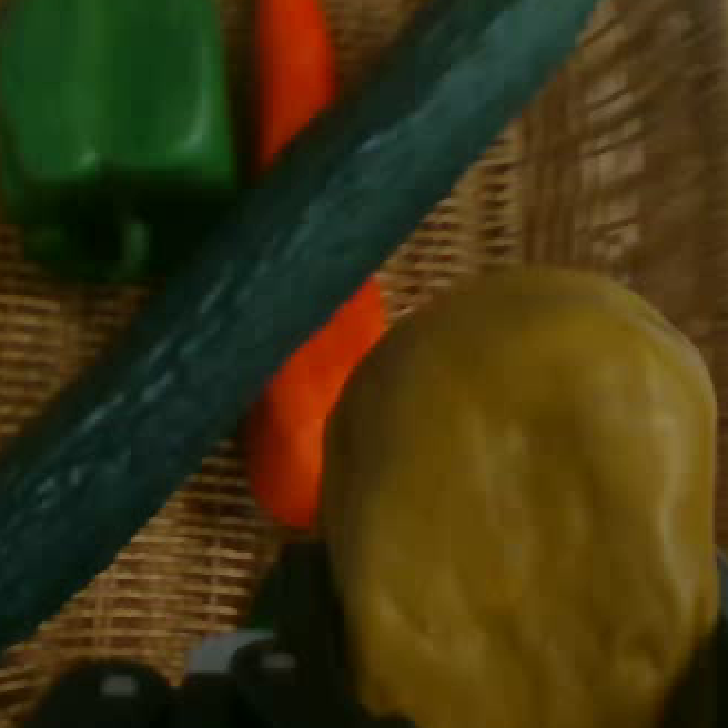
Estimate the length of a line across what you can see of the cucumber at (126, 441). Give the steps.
True size ~ 3.3 cm
Edge pixels: (72, 386), (174, 489)
Size in pixels = sqrt((174 - 72)**2 + (489 - 386)**2) = 145 px
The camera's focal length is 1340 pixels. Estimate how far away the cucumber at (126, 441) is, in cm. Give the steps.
Depth = focal length * true size / size in pixels = 1340 * 3.3 / 145 = 30.5 cm
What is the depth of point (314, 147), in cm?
31.5
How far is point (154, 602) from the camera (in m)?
0.36
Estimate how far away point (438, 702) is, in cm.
14.8
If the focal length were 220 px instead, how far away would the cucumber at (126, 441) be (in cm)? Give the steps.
Depth = focal length * true size / size in pixels = 220 * 3.3 / 145 = 5.0 cm
